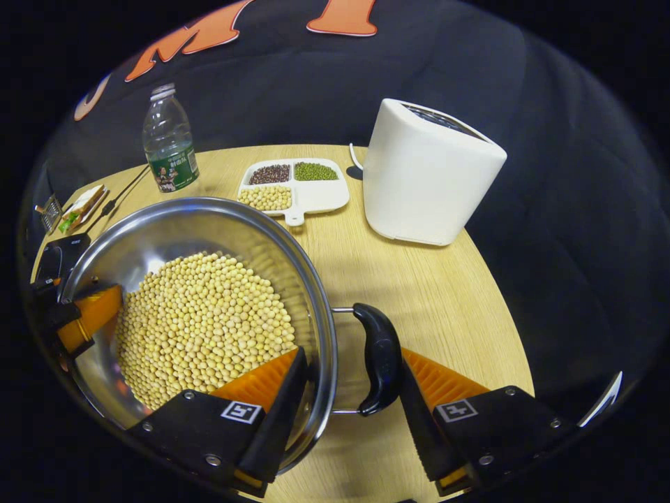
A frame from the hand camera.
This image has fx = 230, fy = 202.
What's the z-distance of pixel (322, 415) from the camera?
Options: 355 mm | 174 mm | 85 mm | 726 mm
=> 85 mm
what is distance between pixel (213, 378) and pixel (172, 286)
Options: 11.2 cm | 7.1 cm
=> 11.2 cm
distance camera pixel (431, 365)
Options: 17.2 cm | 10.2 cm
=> 10.2 cm
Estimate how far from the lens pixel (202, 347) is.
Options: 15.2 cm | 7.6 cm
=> 15.2 cm
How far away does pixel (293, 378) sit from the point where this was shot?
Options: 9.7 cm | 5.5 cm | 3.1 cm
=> 9.7 cm
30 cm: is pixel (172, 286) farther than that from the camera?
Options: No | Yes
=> No
